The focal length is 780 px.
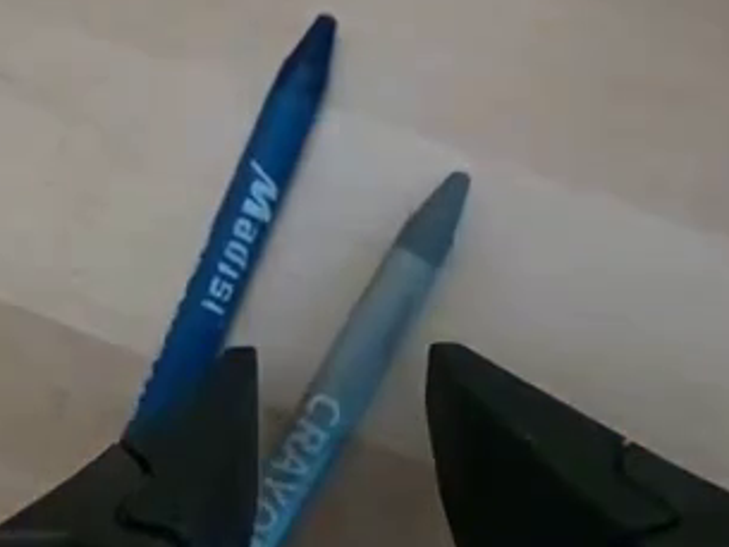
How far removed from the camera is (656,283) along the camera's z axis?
0.410ft

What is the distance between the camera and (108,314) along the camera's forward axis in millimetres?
124

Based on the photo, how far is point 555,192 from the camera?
126mm

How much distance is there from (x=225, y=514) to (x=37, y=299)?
68mm

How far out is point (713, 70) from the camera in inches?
5.00

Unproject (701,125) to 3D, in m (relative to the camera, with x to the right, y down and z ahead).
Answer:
(0.052, -0.023, 0.126)

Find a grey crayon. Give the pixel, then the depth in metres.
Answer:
[364, 340], 0.122 metres

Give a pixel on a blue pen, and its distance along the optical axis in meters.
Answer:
[230, 263], 0.120 meters

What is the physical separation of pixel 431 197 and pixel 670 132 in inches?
1.51

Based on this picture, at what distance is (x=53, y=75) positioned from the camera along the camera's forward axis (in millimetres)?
126

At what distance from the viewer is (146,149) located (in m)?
0.126

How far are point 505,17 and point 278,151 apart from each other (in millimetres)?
43

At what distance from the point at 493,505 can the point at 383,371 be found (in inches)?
1.56

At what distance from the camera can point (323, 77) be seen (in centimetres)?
12.4

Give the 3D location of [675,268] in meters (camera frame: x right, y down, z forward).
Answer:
(0.047, -0.001, 0.125)

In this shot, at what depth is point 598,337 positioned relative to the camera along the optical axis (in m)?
0.125

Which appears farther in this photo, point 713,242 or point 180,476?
point 713,242

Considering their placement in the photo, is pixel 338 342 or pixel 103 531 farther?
pixel 338 342
